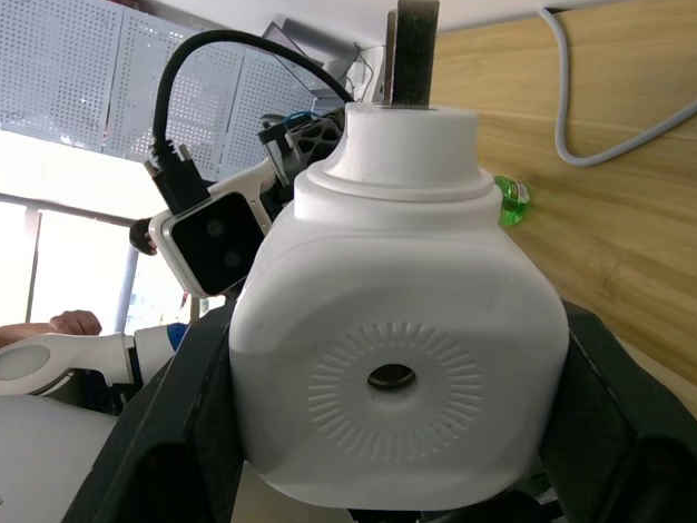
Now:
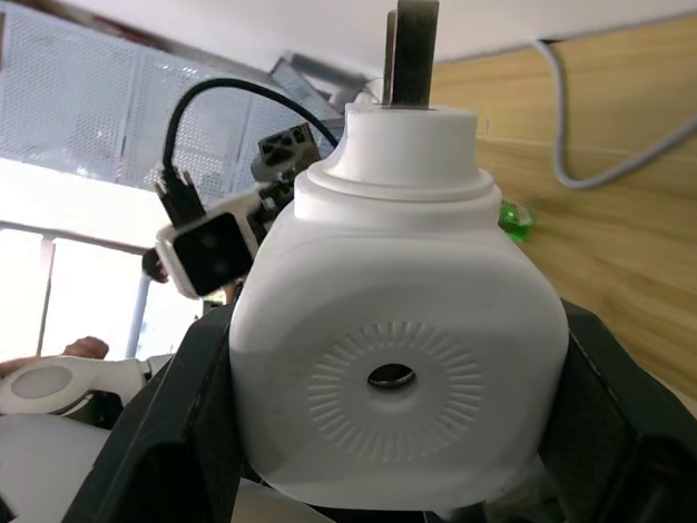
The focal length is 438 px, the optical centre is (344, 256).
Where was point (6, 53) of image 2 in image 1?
out of view
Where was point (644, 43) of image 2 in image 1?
[656, 13]
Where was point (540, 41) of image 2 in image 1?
[546, 10]
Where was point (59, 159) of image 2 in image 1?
[41, 127]
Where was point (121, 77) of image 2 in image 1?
[105, 40]
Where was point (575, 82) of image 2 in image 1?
[580, 54]
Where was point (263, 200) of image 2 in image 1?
moved
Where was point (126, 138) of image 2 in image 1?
[111, 106]
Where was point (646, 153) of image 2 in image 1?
[652, 130]
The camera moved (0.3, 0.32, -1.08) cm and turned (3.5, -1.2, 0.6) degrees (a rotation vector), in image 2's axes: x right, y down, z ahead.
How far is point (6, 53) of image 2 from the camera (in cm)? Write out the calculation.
Match in image 1: out of view, so can't triangulate
Depth ≈ 97.0 cm
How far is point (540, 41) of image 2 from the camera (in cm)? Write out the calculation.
Match in image 1: (546, 10)
Lens distortion: small
Corrected for the turn = (546, 10) rotated by (-3.5, 1.2, -0.6) degrees = (548, 40)
Disparity in x = 548 − 540 = 8 px, too small to triangulate
Depth ≈ 45.0 cm
